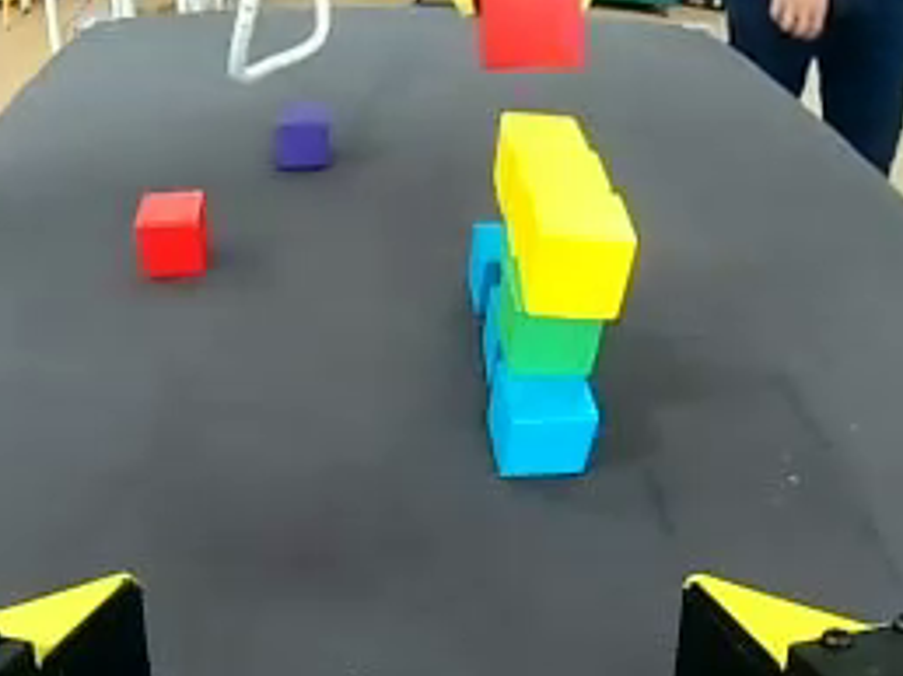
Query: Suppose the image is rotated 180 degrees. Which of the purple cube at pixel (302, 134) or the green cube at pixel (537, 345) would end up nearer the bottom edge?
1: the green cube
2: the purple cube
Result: 2: the purple cube
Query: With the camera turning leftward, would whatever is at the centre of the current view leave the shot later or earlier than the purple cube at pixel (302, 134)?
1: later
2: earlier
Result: 2: earlier
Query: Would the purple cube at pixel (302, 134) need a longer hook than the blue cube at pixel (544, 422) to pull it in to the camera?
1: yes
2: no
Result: 1: yes
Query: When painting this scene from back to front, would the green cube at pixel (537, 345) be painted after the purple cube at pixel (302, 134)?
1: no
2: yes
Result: 2: yes
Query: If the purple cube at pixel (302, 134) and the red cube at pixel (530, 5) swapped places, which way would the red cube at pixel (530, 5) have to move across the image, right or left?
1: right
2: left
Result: 2: left
